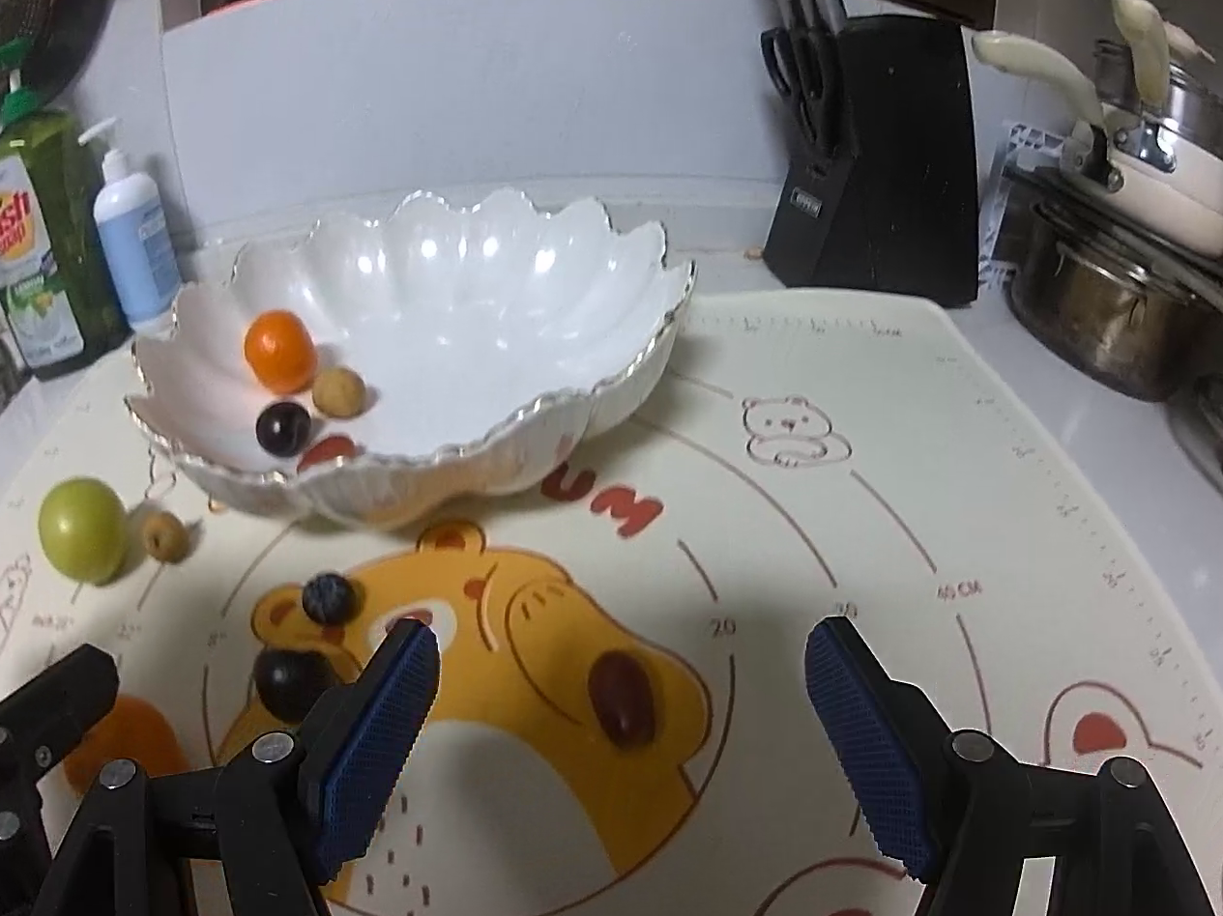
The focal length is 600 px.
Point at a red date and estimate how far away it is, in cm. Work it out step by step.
Position in the image: (625, 700)
Opposite edges: (593, 709), (652, 689)
Apparent size = √((652 - 593)² + (709 - 689)²) = 62 px
Real size ≈ 1.9 cm
Depth = focal length × real size / apparent size = 600 × 1.9 / 62 = 18.4 cm
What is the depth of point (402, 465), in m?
0.168
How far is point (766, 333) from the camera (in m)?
0.371
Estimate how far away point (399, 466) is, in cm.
16.7
